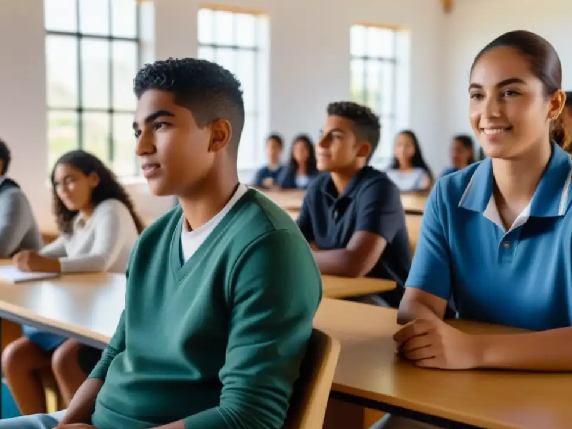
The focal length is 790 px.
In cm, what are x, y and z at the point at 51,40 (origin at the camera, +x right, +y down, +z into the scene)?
(-200, -148, 677)

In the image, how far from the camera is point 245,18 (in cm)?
833

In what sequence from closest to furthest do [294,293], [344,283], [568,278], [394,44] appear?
1. [294,293]
2. [568,278]
3. [344,283]
4. [394,44]

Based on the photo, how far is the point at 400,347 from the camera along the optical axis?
166cm

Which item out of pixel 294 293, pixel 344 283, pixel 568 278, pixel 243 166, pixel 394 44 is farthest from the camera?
pixel 394 44

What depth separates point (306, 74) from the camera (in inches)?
345

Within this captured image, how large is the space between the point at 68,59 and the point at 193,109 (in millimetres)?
5872

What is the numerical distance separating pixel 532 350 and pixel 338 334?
48cm

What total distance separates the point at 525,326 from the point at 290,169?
6.59 meters

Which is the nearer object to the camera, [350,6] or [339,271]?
[339,271]

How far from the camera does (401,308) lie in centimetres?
189

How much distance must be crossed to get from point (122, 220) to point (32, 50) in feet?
13.0

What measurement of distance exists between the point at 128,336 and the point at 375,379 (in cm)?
48

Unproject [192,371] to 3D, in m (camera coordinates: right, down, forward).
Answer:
(-0.16, 0.27, 1.36)

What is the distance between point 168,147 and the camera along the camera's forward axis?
1429 millimetres

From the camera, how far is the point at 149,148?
4.73 feet

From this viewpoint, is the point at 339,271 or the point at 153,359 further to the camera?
the point at 339,271

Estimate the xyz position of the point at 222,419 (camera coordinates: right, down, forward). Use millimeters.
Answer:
(-99, 320, 1240)

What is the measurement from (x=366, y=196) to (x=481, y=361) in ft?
4.66

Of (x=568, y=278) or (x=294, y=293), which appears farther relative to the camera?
(x=568, y=278)

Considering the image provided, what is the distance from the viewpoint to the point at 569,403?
1.38 m

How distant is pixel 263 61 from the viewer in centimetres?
848

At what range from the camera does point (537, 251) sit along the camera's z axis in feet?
5.68
